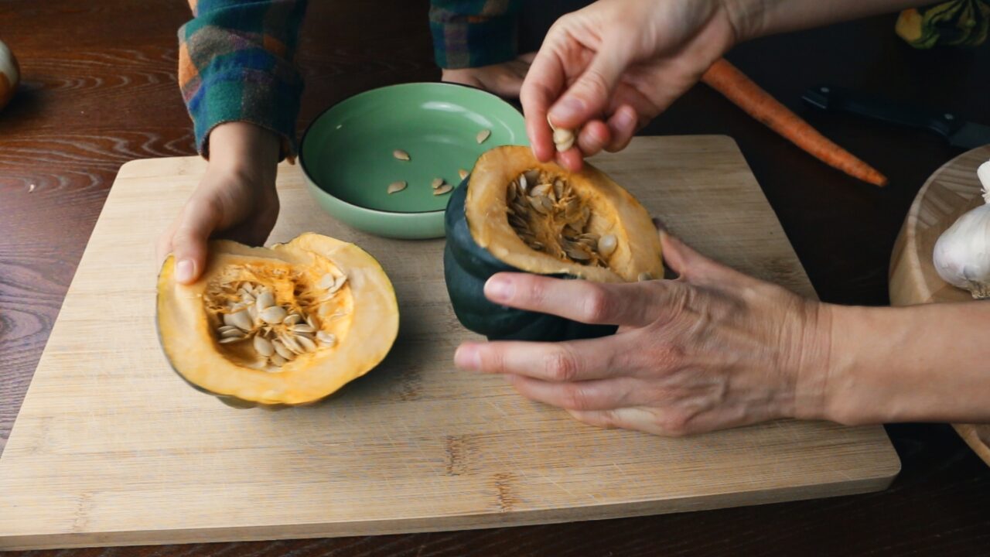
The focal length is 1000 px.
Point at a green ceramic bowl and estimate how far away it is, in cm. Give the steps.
Position in the image: (410, 129)
Opposite edges: (309, 189), (515, 109)
Span in the image = sqrt((515 - 309)**2 + (189 - 109)**2) = 221 px
Actual span ~ 13.7 cm
Depth = focal length * actual span / span in the image = 1000 * 13.7 / 221 = 62.0 cm
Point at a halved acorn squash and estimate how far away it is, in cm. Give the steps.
Position in the image: (278, 321)
Opposite edges: (159, 333), (397, 307)
Span in the image = sqrt((397 - 159)**2 + (333 - 307)**2) = 239 px
Actual span ~ 11.7 cm
Depth = focal length * actual span / span in the image = 1000 * 11.7 / 239 = 49.0 cm
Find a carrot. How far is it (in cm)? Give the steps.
Position in the image: (786, 122)
Opposite edges: (709, 69), (883, 186)
Span in the image = sqrt((883 - 709)**2 + (186 - 69)**2) = 210 px
Actual span ~ 14.2 cm
Depth = focal length * actual span / span in the image = 1000 * 14.2 / 210 = 67.6 cm
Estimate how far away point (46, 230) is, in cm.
60.1
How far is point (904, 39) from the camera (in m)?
0.775
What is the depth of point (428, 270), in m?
0.563
